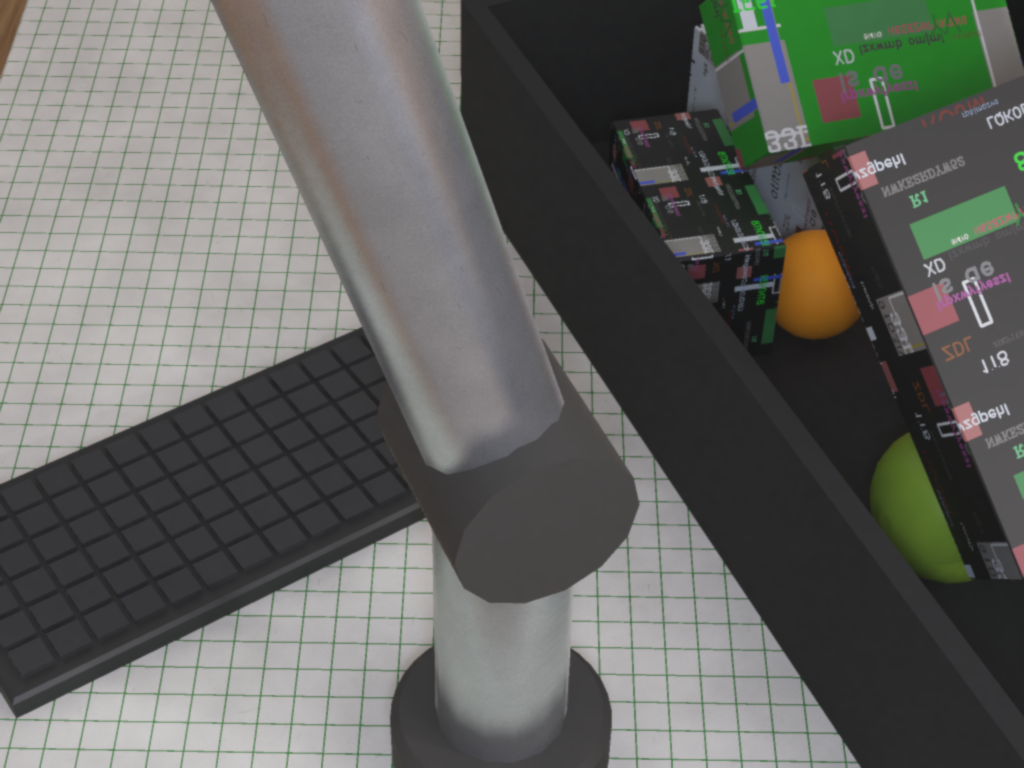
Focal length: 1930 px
Query: Tell me the distance between the box at (x=706, y=214) and the keyboard at (x=192, y=518). In cm, please. Number only.
Result: 31.2
Query: Tell me how far into the scene the keyboard at (x=192, y=518) sits, measured from the camera. In cm, please. Number only.
Result: 94.6
Query: How much distance separates the camera from the box at (x=706, y=214)? In cm, please. Number only.
Result: 102.1
Query: How distant is pixel (x=223, y=355) from pixel (x=187, y=418)? In cm, please. Number only.
Result: 6.9
Query: Please report the distance between the lens and pixel (x=187, y=418). In cm, please. Number only.
Result: 99.6
Query: Depth estimate for pixel (x=314, y=44), please. In cm, please. Number only.
Result: 54.1
Query: Find which of pixel (x=554, y=120) and pixel (x=359, y=198) lies farther from the camera.
Result: pixel (x=554, y=120)
Query: I'd like the distance from the camera to pixel (x=223, y=355). In cm, please. Number only.
Result: 105.5
